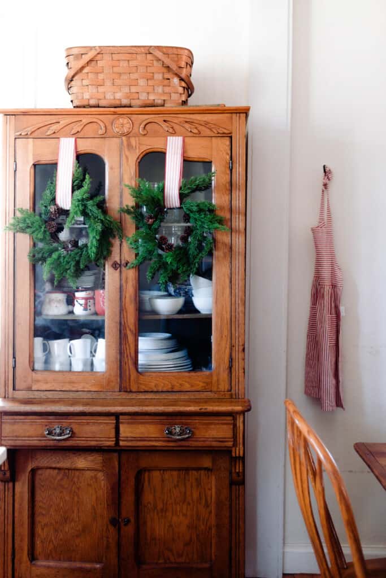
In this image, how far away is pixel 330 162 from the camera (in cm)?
206

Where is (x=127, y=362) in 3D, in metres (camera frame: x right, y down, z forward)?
(-0.24, 0.27, 1.68)

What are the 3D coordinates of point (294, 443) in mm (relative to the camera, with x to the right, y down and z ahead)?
(282, 431, 1268)

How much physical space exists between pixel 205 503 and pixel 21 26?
2184 mm

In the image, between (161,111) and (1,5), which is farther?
(1,5)

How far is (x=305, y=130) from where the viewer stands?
206cm

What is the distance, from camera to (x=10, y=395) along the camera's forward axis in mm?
1702

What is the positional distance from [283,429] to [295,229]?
91 cm

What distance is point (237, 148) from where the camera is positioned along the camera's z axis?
65.0 inches

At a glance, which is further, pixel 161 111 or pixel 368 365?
pixel 368 365

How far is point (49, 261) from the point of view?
5.40ft

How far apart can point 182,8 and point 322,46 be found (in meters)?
0.66

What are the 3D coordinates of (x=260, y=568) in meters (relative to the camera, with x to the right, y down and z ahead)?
(0.30, 1.25, 2.02)

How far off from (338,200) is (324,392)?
859mm

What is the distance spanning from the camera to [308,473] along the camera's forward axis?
1.18 m

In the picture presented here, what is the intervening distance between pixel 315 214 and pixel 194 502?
1.31m

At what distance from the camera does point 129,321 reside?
168 centimetres

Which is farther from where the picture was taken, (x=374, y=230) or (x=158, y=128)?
(x=374, y=230)

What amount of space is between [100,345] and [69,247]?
38 cm

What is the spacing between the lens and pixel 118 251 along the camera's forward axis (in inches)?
66.1

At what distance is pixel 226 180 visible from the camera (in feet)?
5.42
